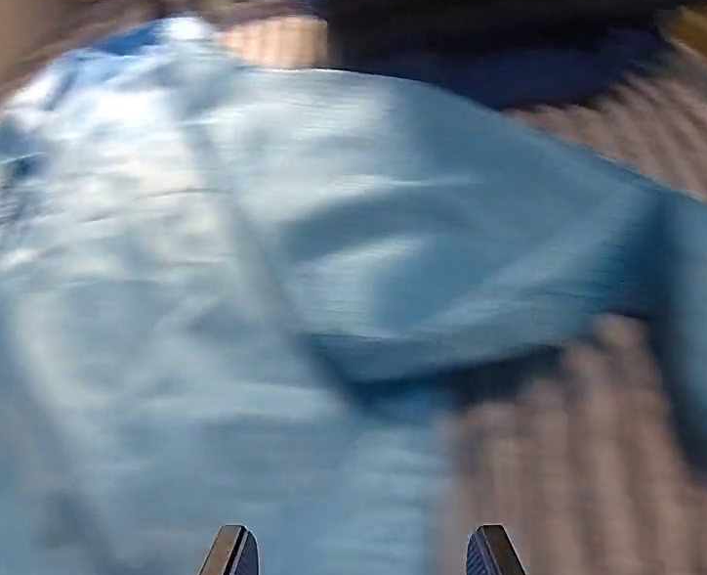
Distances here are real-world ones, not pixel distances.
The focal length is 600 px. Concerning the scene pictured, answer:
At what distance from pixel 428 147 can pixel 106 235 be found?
208 mm

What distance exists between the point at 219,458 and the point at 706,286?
0.736 feet

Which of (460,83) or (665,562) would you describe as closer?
(665,562)

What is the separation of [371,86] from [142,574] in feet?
0.984

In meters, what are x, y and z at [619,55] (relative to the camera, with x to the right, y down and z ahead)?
(0.167, -0.154, 0.337)

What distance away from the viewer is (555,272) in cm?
25.0

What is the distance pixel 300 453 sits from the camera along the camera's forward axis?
22.9 centimetres

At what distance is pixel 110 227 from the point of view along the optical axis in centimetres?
37.2

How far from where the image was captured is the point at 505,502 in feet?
0.655

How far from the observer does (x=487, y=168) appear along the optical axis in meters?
0.293

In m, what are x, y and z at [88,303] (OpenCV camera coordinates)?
(-0.150, 0.005, 0.318)

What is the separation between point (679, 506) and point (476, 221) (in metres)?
0.152

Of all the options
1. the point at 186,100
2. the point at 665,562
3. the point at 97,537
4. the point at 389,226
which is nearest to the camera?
the point at 665,562

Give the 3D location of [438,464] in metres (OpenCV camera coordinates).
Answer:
(0.032, 0.066, 0.215)

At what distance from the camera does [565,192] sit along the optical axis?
0.915 ft

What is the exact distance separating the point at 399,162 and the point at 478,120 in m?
0.052

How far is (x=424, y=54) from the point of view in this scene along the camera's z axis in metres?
0.359

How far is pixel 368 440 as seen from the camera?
22.8 centimetres

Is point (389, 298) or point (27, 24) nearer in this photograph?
point (389, 298)

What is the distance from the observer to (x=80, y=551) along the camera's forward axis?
20.6 cm

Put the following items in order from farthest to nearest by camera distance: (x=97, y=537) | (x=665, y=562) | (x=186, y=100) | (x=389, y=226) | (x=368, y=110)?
(x=186, y=100), (x=368, y=110), (x=389, y=226), (x=97, y=537), (x=665, y=562)

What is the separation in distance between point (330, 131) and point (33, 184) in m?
0.279

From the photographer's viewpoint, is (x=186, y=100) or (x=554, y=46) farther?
(x=186, y=100)
